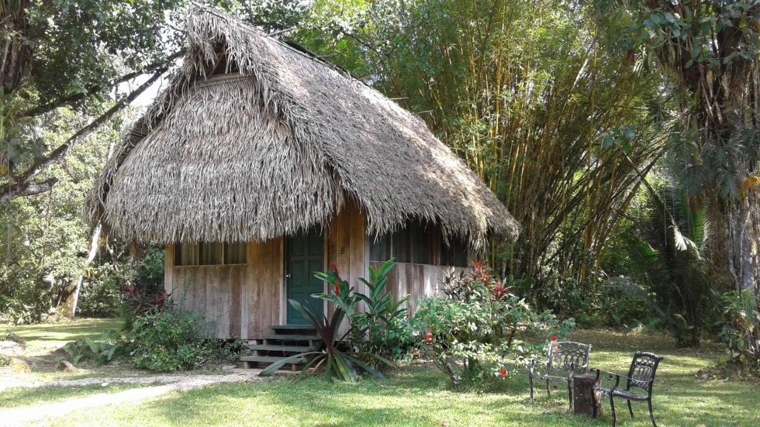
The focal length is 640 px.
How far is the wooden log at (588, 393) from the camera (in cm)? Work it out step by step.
Edge pixels: (588, 373), (589, 417)
Physical span ≈ 37.2 cm
Span in pixels = √((589 − 588)² + (417 − 373)²) = 44 px
Depth = focal length × physical span ÷ span in pixels = 640 × 37.2 ÷ 44 = 541.1 cm
